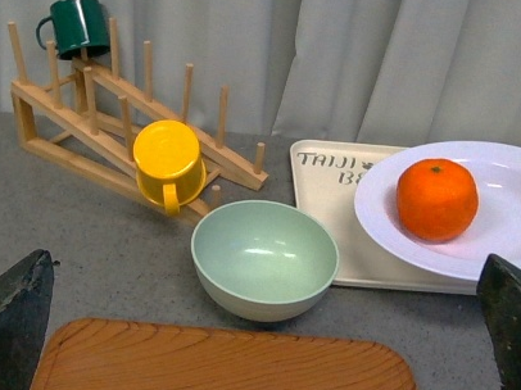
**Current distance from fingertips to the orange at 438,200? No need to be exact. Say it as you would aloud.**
seventeen inches

